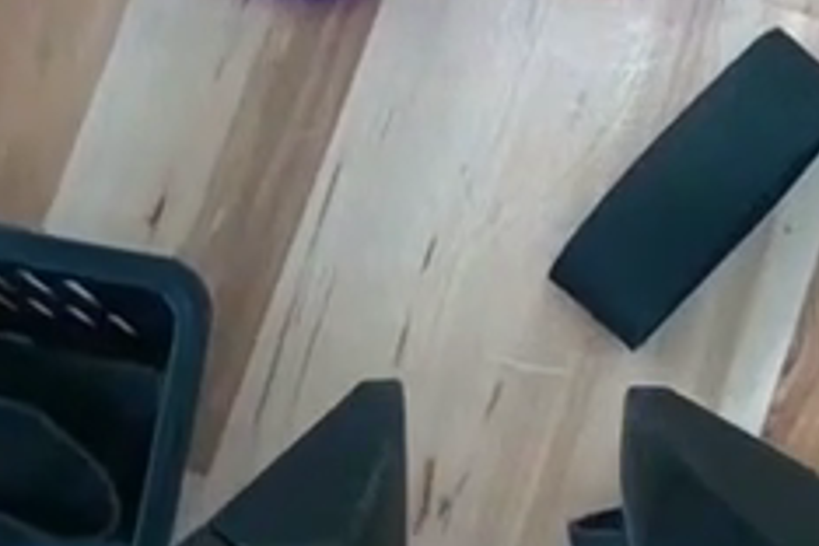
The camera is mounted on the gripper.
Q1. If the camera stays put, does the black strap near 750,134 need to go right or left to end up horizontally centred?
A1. Left

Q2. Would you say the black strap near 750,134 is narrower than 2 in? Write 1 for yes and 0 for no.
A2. 1

